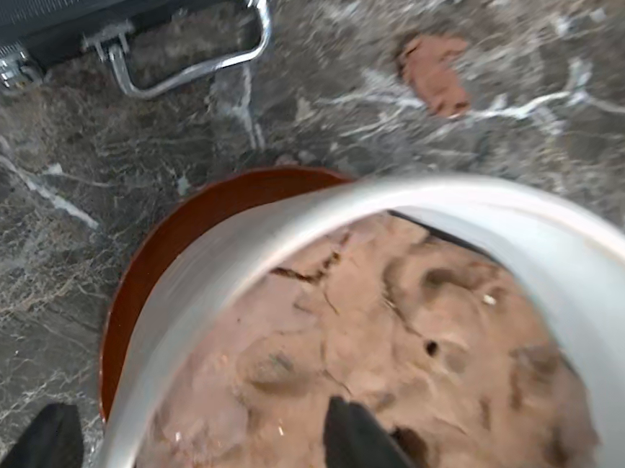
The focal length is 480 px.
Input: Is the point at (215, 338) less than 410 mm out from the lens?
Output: yes
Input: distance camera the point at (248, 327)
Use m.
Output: 0.188 m
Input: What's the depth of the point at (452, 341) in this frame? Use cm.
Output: 21.7 cm
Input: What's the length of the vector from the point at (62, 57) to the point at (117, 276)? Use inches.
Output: 5.0 in
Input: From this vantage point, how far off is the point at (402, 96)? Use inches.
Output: 13.2 in
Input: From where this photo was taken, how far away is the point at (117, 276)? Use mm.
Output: 279 mm
